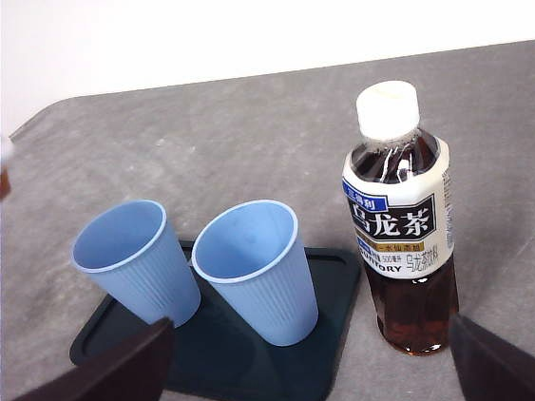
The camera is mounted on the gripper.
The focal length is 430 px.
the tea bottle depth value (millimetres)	237
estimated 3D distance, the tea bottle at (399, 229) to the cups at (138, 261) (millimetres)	214
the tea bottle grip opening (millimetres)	55
